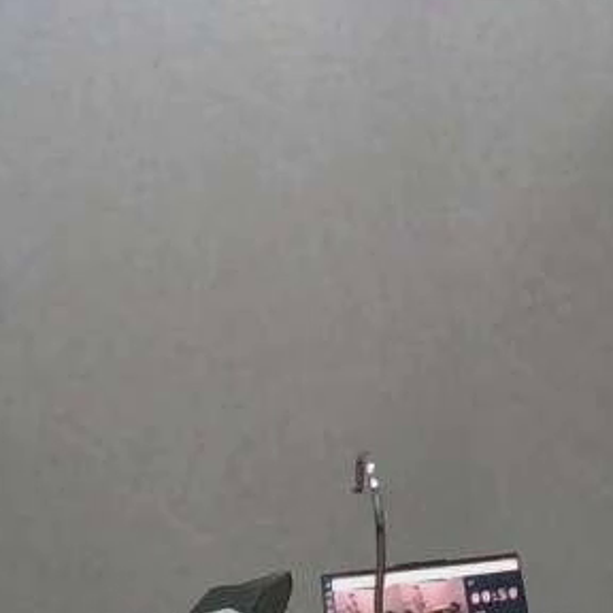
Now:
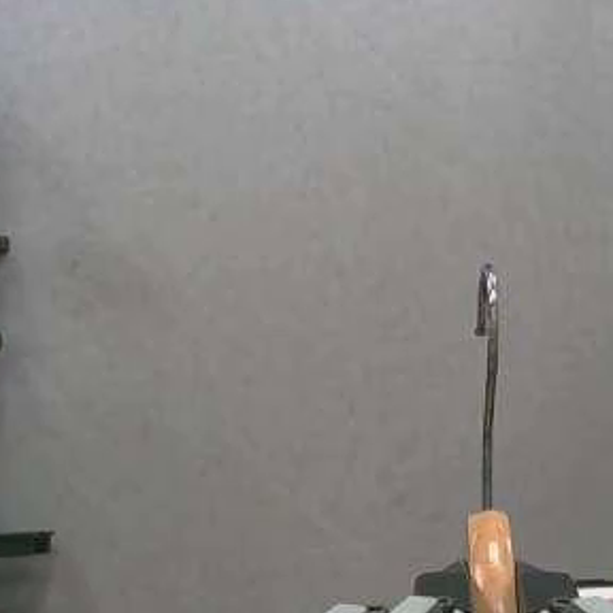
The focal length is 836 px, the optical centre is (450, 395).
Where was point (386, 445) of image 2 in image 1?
[232, 439]
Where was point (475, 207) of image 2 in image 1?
[317, 202]
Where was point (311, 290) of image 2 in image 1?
[151, 284]
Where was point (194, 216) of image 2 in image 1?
[23, 206]
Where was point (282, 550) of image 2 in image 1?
[125, 548]
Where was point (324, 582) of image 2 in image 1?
[171, 578]
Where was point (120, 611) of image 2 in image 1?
out of view
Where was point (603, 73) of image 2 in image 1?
[439, 74]
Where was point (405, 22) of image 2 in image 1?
[243, 16]
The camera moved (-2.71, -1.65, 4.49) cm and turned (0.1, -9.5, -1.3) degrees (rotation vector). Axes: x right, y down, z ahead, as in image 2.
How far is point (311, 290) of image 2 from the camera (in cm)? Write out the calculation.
Same point in image 1: (151, 284)
Lens distortion: small
Without the rotation = (151, 284) rotated by (-0.1, 9.5, 1.3) degrees = (302, 285)
Shift in x = 302 - 311 = -9 px, too small to triangulate
Depth by eye ≈ 157.8 cm
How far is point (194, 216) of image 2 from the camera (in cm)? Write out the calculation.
Same point in image 1: (23, 206)
Lens distortion: small
Without the rotation = (23, 206) rotated by (-0.1, 9.5, 1.3) degrees = (190, 212)
Shift in x = 190 - 194 = -4 px, too small to triangulate
Depth by eye ≈ 158.4 cm
